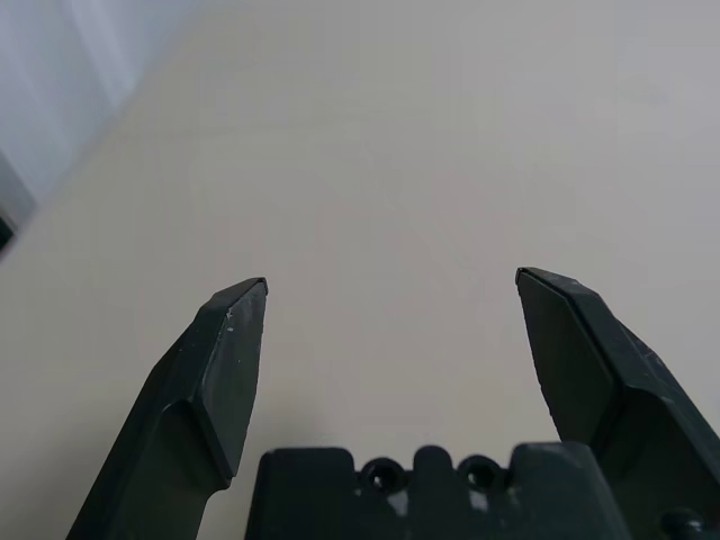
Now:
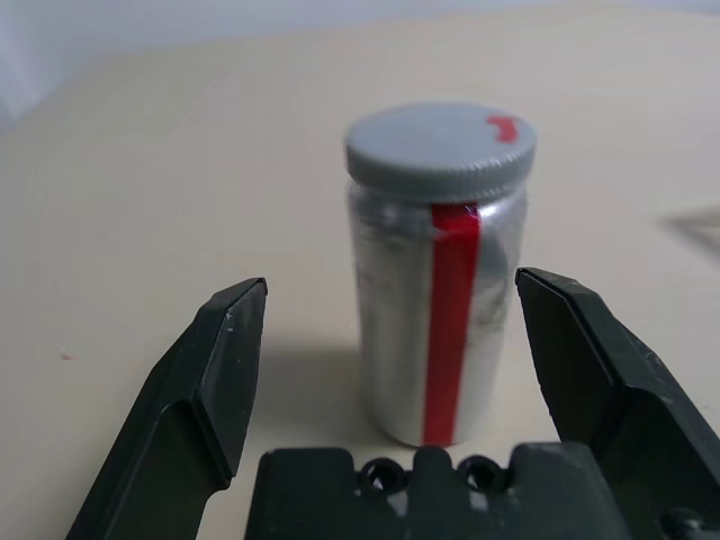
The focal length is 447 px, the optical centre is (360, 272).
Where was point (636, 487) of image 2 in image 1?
on the gripper
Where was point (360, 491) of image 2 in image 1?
on the gripper
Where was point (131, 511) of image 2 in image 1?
on the gripper
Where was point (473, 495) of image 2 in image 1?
on the gripper
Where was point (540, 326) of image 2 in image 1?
on the gripper
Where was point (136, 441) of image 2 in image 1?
on the gripper
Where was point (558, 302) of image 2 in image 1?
on the gripper
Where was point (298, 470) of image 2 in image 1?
on the gripper
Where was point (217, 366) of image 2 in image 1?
on the gripper
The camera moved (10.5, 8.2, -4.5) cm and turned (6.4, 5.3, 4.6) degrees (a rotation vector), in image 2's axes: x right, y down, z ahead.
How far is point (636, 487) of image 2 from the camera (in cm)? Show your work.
Same point in image 1: it moves with the camera, so can't triangulate
Estimated depth ≈ 7.7 cm
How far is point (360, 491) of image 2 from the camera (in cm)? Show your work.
Same point in image 1: it moves with the camera, so can't triangulate
Estimated depth ≈ 5.9 cm
